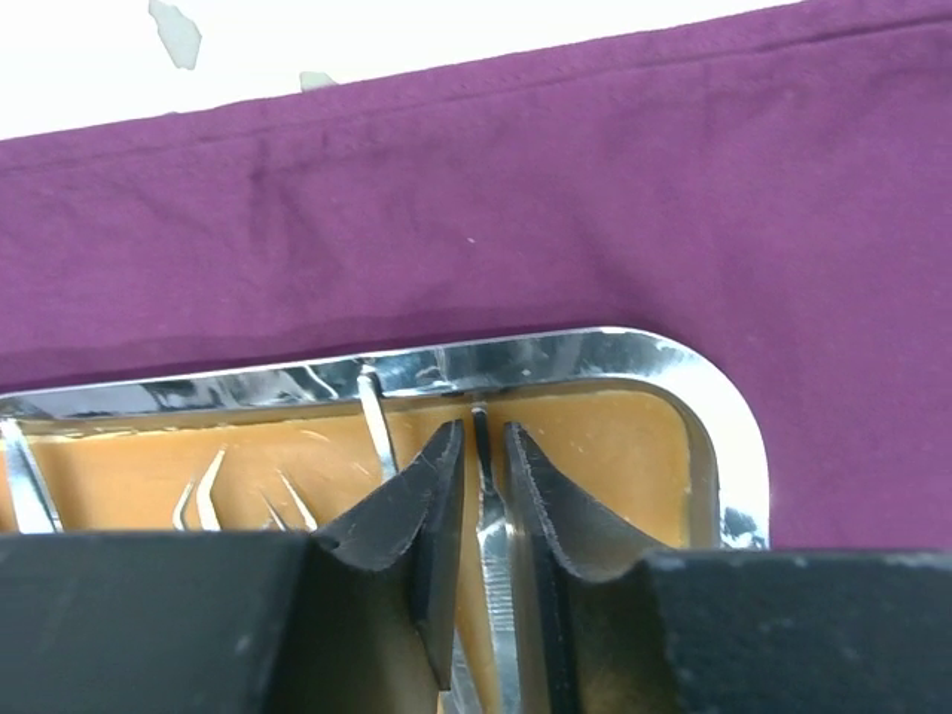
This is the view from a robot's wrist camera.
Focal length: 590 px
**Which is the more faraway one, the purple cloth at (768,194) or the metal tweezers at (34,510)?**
the metal tweezers

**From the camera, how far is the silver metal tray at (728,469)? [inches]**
5.5 in

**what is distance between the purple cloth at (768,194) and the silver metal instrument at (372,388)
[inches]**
4.1 in

